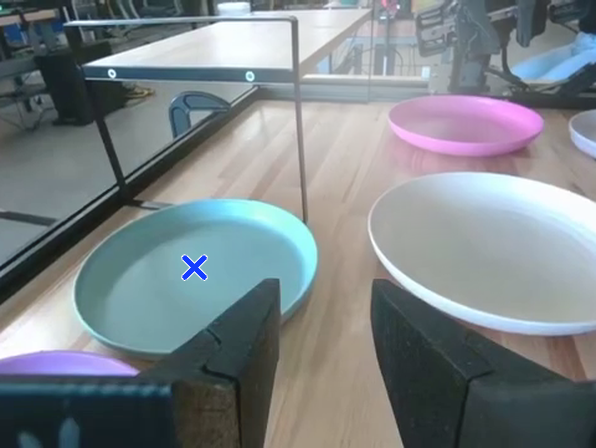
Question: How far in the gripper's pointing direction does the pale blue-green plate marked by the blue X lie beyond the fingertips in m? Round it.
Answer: Looks like 0.21m.

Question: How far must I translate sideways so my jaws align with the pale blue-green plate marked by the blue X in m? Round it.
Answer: Something like 0.10m to the left.

